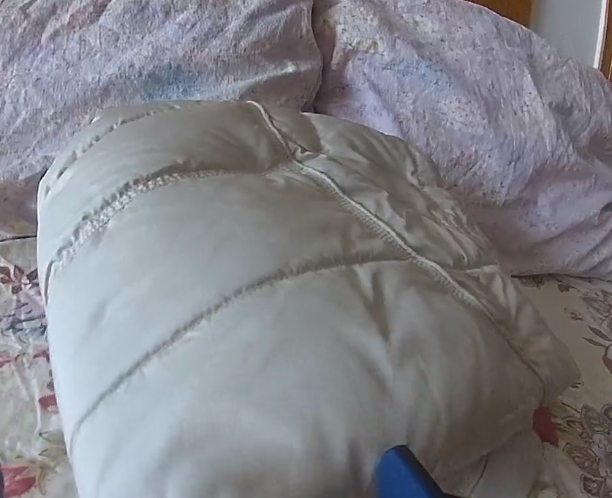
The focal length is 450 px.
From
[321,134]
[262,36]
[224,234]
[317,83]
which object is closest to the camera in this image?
[224,234]

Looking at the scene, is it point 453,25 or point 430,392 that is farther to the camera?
point 453,25

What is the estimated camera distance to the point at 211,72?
38.4cm

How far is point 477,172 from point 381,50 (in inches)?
6.43

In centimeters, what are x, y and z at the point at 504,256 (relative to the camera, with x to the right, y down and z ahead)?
(23.2, 0.0, 48.4)

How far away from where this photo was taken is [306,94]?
43.7cm

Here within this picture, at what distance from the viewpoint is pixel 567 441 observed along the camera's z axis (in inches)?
10.70

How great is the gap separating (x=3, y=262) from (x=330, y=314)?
0.30 meters

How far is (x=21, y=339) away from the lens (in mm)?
245

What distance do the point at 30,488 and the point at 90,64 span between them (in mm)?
356

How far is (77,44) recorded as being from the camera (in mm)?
353

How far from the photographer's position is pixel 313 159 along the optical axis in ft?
0.89

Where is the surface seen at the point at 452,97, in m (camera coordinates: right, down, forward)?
(0.163, -0.164, 0.447)

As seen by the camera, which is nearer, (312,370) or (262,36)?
(312,370)

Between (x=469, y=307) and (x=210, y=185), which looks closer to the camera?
(x=469, y=307)

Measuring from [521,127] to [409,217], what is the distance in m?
0.33

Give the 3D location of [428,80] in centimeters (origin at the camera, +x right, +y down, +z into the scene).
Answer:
(13.8, -18.0, 44.5)

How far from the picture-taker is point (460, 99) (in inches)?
17.60

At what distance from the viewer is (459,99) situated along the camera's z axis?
44.6 cm

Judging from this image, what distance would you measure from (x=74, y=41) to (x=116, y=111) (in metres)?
0.16

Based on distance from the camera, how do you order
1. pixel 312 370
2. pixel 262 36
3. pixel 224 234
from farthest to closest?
pixel 262 36, pixel 224 234, pixel 312 370

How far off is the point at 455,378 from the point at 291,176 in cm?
14.0

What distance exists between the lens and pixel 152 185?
0.21 metres
